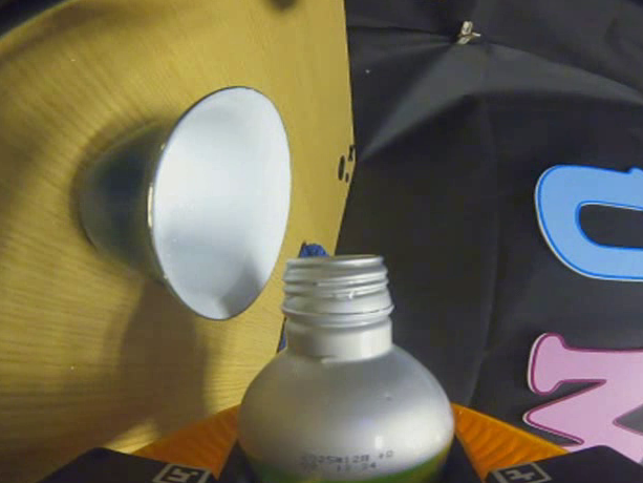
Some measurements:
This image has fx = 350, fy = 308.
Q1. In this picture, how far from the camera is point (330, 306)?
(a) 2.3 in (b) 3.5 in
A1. (b) 3.5 in

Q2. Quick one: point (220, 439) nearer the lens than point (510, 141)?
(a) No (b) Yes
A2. (b) Yes

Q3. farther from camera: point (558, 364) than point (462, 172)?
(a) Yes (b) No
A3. (b) No

